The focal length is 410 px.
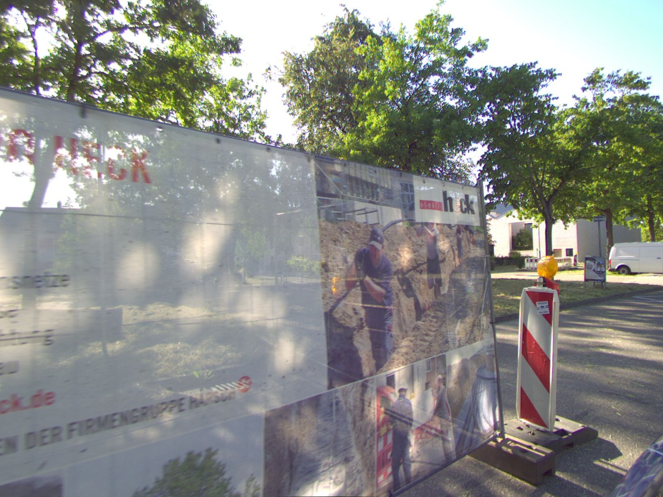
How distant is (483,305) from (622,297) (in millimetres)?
6052

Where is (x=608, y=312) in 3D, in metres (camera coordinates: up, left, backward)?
(-1.48, -6.69, -9.99)

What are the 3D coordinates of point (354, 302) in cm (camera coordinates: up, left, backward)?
(-97, -44, -774)

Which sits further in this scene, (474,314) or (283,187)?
(474,314)

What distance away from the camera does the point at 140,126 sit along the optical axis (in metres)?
1.31

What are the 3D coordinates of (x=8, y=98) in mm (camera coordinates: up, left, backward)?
(414, 927, -1172)

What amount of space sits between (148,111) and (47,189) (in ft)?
1.28

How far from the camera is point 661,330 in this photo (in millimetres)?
7442

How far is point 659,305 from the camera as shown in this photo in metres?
11.0

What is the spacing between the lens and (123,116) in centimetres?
130

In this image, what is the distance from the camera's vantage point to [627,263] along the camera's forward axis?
86.4ft

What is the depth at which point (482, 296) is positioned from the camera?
481 inches

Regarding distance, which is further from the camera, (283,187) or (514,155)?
(514,155)

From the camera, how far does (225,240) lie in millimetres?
1516

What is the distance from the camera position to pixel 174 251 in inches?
54.3

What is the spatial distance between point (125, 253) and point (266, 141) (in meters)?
0.76

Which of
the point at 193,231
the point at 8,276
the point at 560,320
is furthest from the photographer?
the point at 560,320

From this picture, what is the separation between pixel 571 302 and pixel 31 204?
43.0ft

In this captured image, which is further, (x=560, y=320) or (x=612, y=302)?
(x=612, y=302)

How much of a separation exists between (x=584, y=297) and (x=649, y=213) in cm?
3989

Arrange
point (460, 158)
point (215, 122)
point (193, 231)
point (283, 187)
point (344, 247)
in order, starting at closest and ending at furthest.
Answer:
1. point (193, 231)
2. point (215, 122)
3. point (283, 187)
4. point (344, 247)
5. point (460, 158)

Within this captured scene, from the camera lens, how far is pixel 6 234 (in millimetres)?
1146

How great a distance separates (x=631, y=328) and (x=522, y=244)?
61.6m
